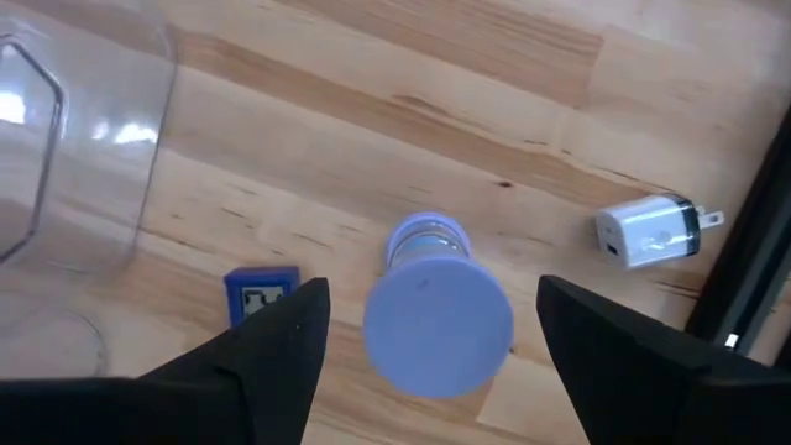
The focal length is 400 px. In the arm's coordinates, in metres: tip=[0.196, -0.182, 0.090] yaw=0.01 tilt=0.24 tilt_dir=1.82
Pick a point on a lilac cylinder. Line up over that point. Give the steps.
Lilac cylinder: pixel (438, 313)
Where the gripper would land: (442, 290)
Offset right in the image ~ -0.001 m
Offset up in the image ~ -0.007 m
Image right, in the arm's axes = (cos(yaw), sin(yaw)) = (cos(0.01), sin(0.01)) = (1.000, 0.010)
Image up, in the arm's axes = (-sin(yaw), cos(yaw)) = (-0.010, 1.000)
Move = offset right * image right + offset up * image up = -0.001 * (1.000, 0.010) + (-0.007) * (-0.010, 1.000) = (-0.001, -0.007) m
Target = tip + move = (0.196, -0.182) + (-0.001, -0.007) = (0.195, -0.189) m
Distance to move = sqrt((-0.001)**2 + (-0.007)**2) = 0.007 m
Already lined up (within 0.02 m)? 0.007 < 0.02, so yes
